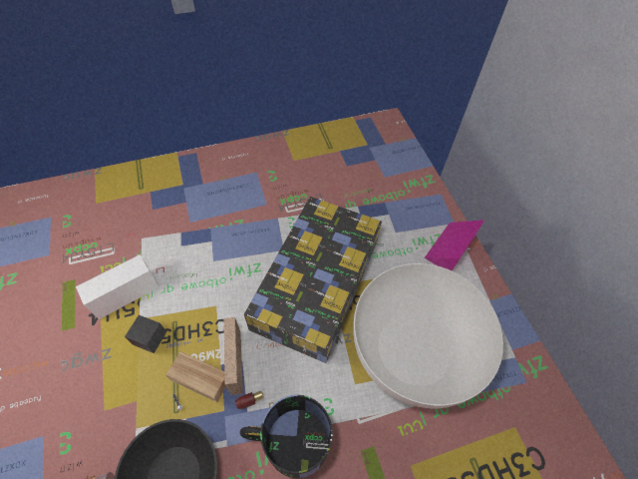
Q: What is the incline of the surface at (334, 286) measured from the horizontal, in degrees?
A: 0 degrees
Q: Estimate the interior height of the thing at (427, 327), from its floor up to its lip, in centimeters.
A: 8.2cm
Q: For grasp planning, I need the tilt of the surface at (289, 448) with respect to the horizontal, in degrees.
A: 0 degrees
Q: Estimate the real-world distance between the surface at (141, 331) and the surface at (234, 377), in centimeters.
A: 16.7cm
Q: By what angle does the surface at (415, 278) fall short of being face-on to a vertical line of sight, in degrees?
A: 71 degrees
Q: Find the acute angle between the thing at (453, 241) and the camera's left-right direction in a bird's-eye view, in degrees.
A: 53 degrees
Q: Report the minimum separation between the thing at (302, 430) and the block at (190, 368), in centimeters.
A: 6.3cm
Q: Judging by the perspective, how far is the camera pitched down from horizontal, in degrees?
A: 57 degrees
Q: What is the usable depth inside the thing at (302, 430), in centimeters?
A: 8.0cm
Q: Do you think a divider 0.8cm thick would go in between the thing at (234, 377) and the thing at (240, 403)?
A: no
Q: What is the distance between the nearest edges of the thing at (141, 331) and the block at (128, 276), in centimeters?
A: 4.9cm
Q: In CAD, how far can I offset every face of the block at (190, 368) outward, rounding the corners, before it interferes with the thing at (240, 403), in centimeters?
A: 2.4cm
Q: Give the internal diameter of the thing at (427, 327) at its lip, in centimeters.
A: 20.0cm
